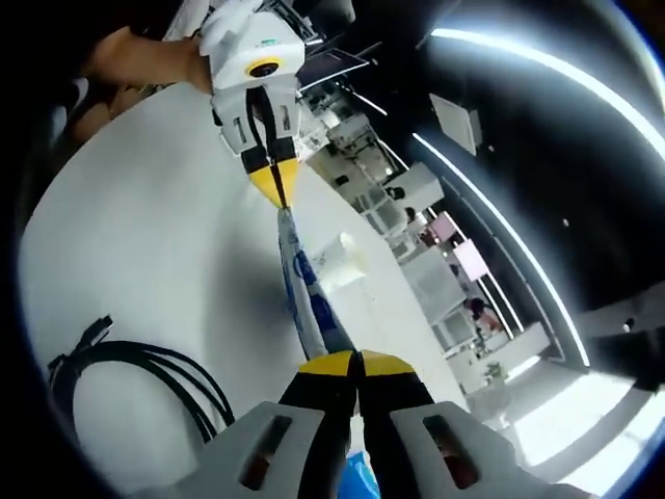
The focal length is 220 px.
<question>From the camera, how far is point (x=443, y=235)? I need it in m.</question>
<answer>3.630</answer>
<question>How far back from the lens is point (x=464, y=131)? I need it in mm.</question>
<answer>2728</answer>
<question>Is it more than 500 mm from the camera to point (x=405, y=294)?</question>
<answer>Yes</answer>
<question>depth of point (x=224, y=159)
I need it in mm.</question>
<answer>293</answer>
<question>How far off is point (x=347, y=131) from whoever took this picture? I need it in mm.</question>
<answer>4754</answer>
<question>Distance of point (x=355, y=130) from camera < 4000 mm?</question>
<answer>No</answer>
